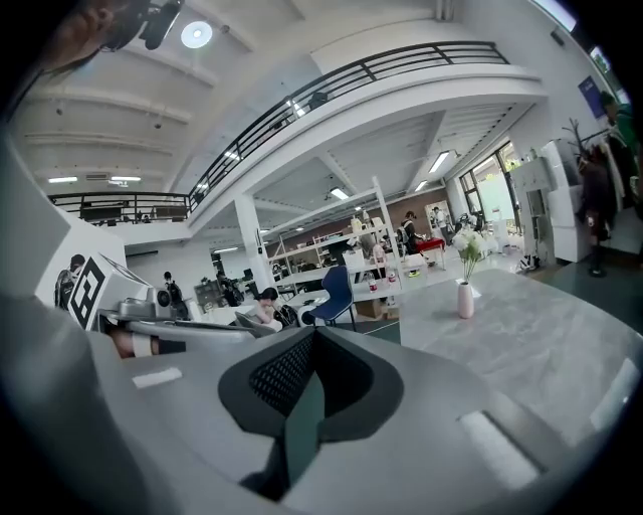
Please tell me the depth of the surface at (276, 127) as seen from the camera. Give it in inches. 85.7in.
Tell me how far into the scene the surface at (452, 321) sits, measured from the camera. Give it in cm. 41.3cm.
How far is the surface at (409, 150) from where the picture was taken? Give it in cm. 268.7cm.
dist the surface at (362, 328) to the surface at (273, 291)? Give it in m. 1.233m.
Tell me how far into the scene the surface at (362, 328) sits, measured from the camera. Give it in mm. 1775mm.
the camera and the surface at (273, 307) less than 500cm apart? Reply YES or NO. YES.
